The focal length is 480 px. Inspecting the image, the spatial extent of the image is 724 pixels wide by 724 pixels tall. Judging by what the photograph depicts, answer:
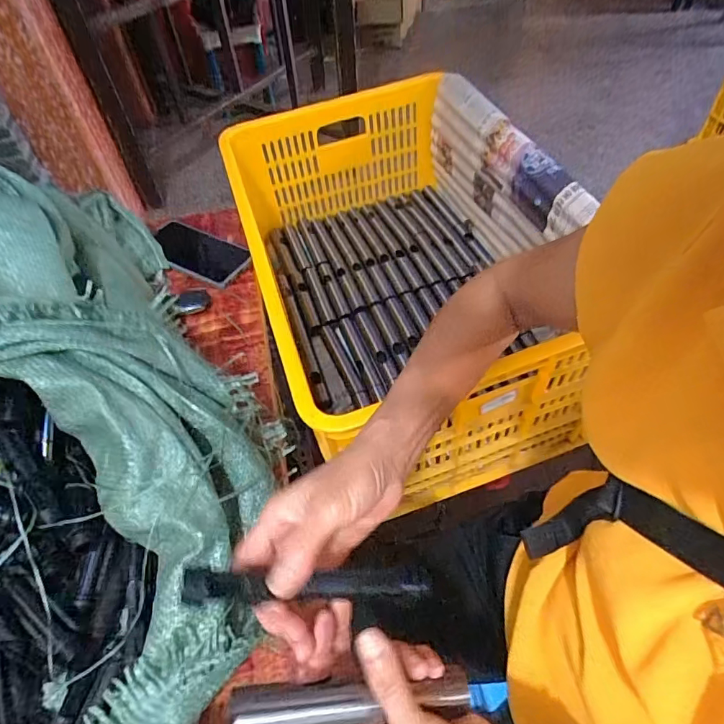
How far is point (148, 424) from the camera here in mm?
370

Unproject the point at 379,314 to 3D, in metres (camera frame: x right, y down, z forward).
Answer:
(0.028, -0.076, 0.763)

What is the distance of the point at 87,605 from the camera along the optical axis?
15.07 inches

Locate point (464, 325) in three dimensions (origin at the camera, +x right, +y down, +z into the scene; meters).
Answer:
(0.084, -0.030, 0.389)

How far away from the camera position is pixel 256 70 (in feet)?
7.594

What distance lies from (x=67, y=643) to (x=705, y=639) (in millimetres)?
412

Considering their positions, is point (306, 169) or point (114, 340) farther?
point (306, 169)

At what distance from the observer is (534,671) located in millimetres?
383

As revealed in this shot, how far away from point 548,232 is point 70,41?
1.533 m

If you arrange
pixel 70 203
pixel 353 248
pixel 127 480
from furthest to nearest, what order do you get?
pixel 353 248, pixel 70 203, pixel 127 480

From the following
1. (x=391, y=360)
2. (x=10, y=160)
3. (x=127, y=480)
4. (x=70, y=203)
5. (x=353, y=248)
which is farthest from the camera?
(x=10, y=160)

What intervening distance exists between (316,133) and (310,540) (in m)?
0.729

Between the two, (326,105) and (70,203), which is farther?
(326,105)

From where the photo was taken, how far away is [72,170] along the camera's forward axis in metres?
1.535

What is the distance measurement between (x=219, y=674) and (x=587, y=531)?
0.888 feet

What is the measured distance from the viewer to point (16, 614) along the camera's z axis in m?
0.362

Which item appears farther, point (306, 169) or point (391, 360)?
point (306, 169)

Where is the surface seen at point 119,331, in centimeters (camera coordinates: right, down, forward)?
(-20.4, -2.6, 40.0)

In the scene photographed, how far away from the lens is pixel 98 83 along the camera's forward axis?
152.8 centimetres

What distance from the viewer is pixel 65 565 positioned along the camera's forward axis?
1.296ft

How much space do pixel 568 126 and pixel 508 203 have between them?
1.646 m

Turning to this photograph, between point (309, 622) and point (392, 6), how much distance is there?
9.173 feet

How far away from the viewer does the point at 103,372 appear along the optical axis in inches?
14.89
